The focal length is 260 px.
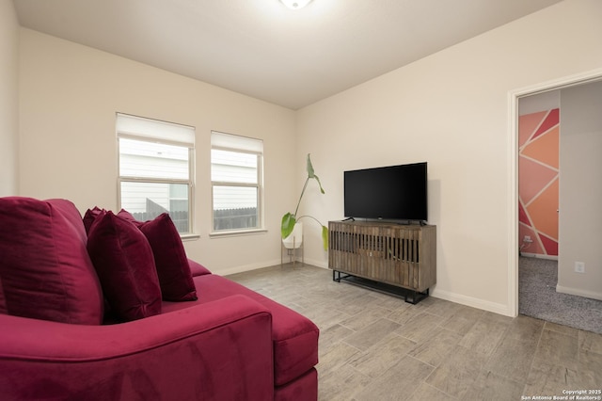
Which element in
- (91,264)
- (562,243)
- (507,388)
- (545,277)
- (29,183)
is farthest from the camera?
(545,277)

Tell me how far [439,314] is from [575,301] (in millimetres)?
1529

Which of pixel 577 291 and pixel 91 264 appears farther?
pixel 577 291

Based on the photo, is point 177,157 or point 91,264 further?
point 177,157

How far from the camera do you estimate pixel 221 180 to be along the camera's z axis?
3910mm

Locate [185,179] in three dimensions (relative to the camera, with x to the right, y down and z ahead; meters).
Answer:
(-1.55, -0.28, 3.55)

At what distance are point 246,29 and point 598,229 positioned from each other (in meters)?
4.15

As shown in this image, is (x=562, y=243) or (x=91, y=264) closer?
(x=91, y=264)

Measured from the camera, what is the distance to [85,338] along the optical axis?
69 cm

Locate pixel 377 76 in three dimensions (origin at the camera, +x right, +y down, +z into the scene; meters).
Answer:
(1.01, -1.63, 3.48)

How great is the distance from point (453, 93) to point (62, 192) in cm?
421

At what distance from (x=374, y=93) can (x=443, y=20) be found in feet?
3.93

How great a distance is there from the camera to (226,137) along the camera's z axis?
3926mm

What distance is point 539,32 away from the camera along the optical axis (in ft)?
7.48

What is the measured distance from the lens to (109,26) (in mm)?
2488

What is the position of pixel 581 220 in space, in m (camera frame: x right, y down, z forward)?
(3.08, 0.22, 2.90)

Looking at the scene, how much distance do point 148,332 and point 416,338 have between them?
1978 millimetres

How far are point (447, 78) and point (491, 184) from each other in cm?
122

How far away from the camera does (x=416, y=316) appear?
2441 mm

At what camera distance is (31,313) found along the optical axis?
75 centimetres

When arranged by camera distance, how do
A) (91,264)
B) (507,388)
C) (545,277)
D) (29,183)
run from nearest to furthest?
1. (91,264)
2. (507,388)
3. (29,183)
4. (545,277)

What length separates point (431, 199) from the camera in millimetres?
2994

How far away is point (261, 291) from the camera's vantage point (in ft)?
10.4
